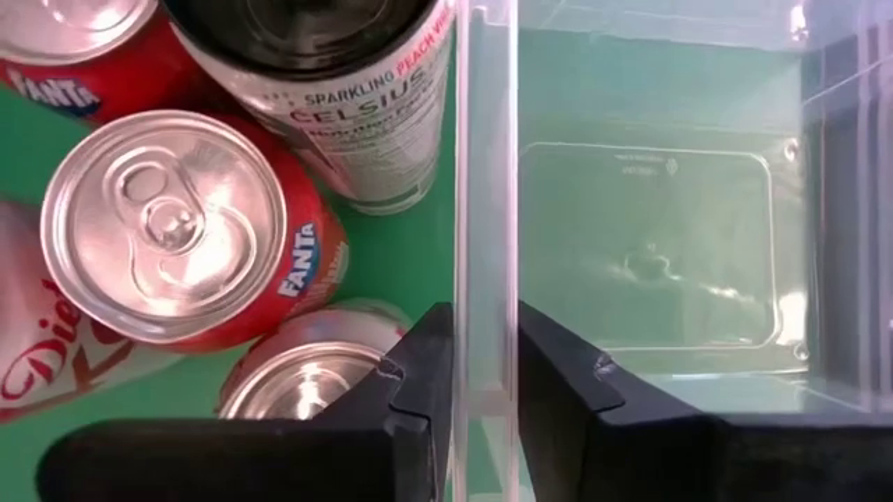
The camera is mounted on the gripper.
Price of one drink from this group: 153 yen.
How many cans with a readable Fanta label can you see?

Two.

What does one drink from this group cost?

153 yen.

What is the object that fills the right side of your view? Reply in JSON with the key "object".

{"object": "clear plastic container"}

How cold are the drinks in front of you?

Can't tell from a photo.

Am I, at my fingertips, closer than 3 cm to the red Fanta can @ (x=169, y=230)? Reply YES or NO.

NO.

